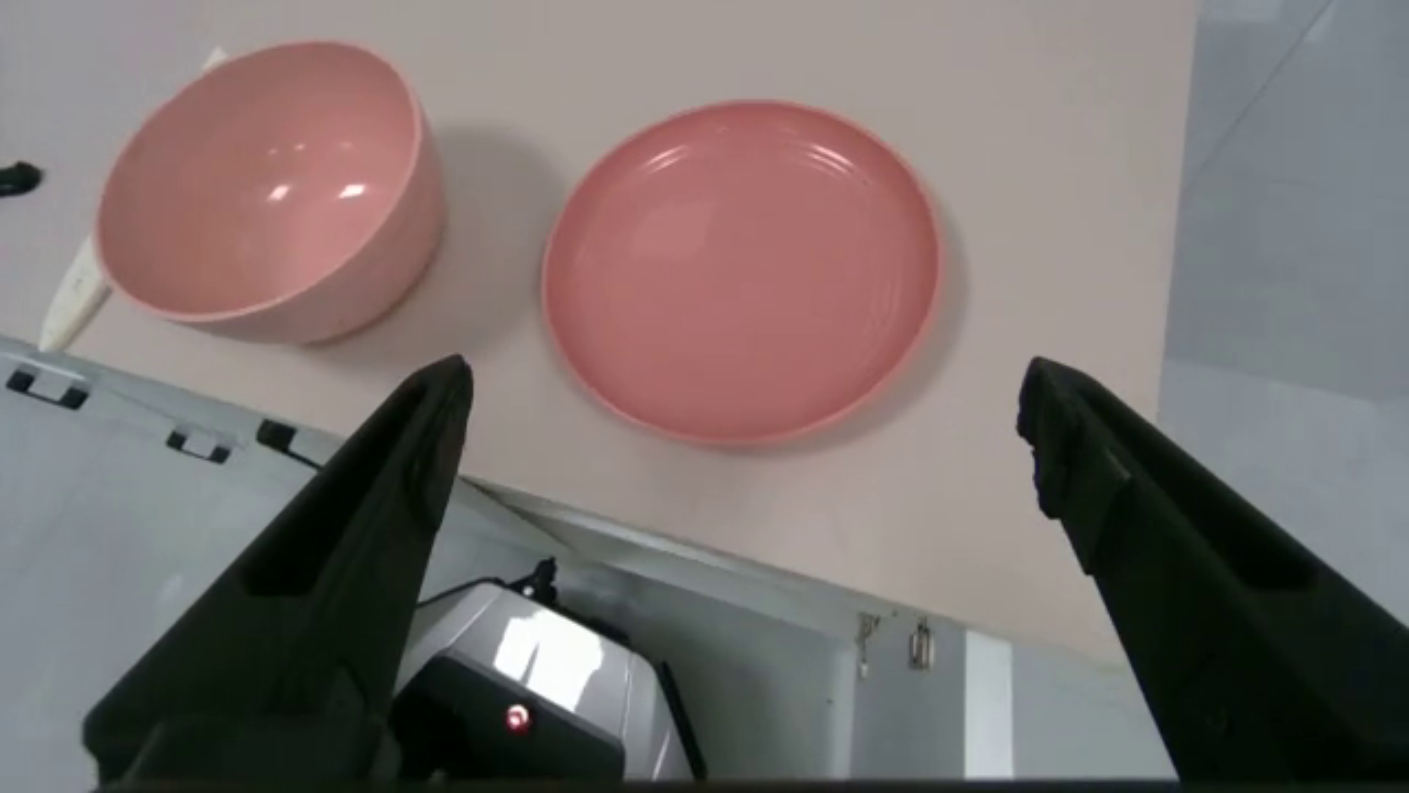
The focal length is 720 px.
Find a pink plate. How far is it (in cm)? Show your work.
Location: (740, 261)
Opposite edges: (544, 273), (938, 273)
Size in the image = 938 - 544 = 394 px
Physical size: about 16.5 cm
Distance = focal length * physical size / size in the image = 720 * 16.5 / 394 = 30.2 cm
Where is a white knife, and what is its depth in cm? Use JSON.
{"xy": [80, 294], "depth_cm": 35.9}
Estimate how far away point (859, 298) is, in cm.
30.1
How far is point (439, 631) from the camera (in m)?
0.863
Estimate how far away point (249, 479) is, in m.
1.275
